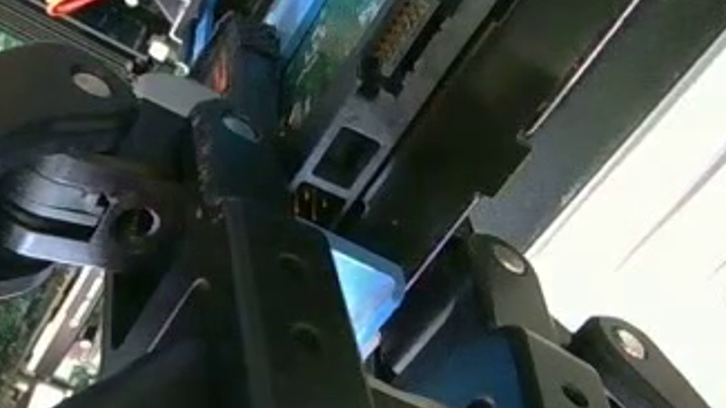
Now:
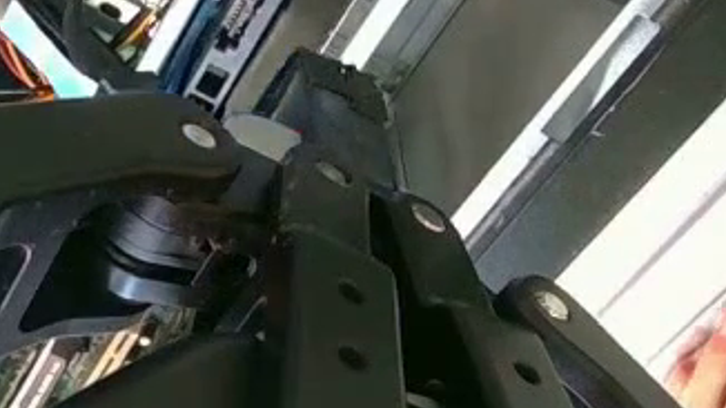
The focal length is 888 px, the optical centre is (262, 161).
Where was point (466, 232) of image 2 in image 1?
hidden
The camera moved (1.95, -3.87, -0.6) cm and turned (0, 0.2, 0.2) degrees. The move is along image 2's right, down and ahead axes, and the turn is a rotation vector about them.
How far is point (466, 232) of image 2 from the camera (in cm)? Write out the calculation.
Same point in image 1: hidden, so can't triangulate
Estimated depth: about 20.3 cm
